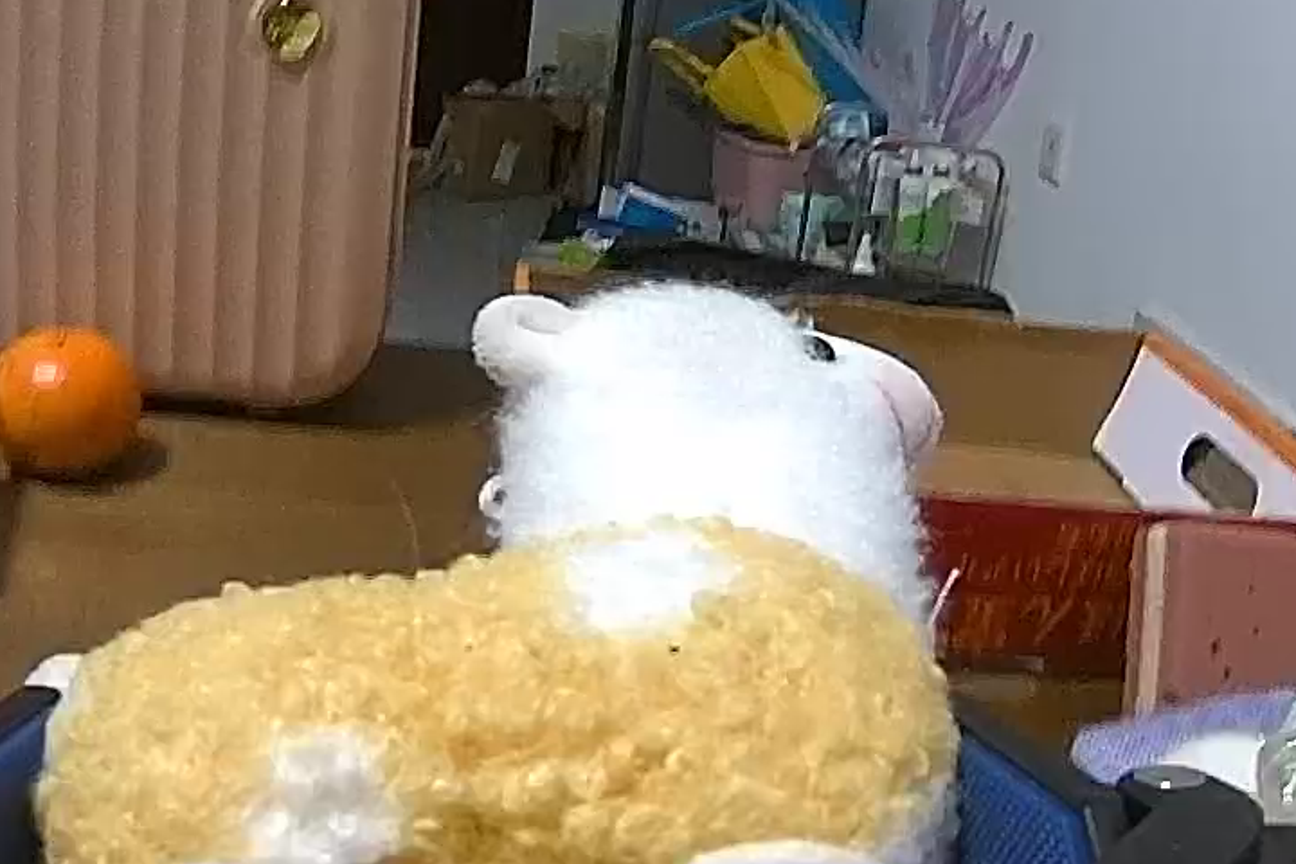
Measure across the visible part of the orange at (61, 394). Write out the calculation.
Physical size ≈ 6.0 cm
Opposite edges: (59, 328), (64, 480)
Size in the image = √((64 − 59)² + (480 − 328)²) = 152 px
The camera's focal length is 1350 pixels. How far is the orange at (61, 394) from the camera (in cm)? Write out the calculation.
Depth = focal length × physical size / size in the image = 1350 × 6.0 / 152 = 53.3 cm
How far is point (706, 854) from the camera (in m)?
0.106
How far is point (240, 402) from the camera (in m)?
0.604
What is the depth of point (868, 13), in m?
2.978
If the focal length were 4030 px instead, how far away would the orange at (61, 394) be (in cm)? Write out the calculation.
Depth = focal length × physical size / size in the image = 4030 × 6.0 / 152 = 159.1 cm
